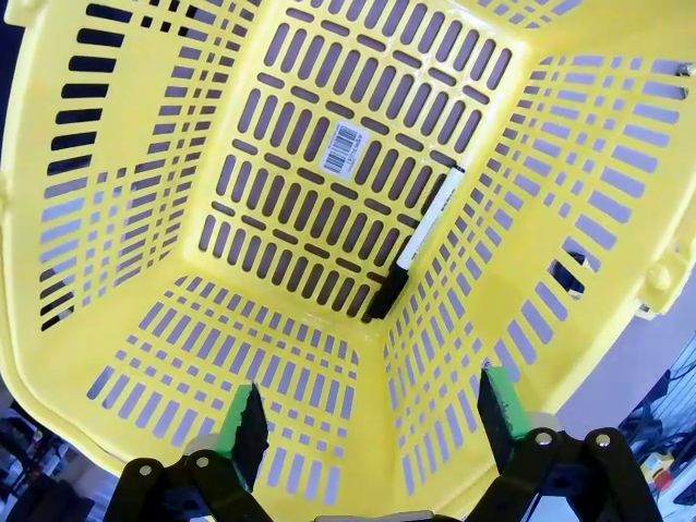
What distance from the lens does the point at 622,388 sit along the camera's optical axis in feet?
1.183

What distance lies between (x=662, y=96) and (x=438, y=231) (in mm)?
194

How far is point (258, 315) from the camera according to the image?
310 mm

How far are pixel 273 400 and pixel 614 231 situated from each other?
0.224m

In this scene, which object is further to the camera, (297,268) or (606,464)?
(297,268)

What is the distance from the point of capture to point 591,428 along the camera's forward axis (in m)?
0.386

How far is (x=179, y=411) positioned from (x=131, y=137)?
16.3cm

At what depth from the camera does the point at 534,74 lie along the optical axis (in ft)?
0.761

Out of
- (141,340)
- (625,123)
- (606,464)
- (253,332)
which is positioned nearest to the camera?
(606,464)

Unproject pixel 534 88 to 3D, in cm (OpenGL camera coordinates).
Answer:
(12.5, 11.6, -22.7)

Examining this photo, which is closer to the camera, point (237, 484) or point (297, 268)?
point (237, 484)

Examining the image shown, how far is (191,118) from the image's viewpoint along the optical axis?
234 millimetres

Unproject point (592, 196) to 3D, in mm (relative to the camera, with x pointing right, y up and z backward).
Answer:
(108, 28, -150)

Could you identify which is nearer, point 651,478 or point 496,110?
point 496,110

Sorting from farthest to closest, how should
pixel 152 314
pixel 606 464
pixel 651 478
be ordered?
pixel 651 478 → pixel 152 314 → pixel 606 464

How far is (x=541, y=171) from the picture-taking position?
0.640 ft

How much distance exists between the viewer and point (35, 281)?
0.155 meters

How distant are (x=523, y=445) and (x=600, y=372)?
1.161ft

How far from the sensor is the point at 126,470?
86 mm

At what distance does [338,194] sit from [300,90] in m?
0.082

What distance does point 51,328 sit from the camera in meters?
0.182

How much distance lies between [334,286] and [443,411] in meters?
0.151

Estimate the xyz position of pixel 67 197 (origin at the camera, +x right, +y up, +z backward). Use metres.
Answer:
(-0.137, 0.031, -0.157)
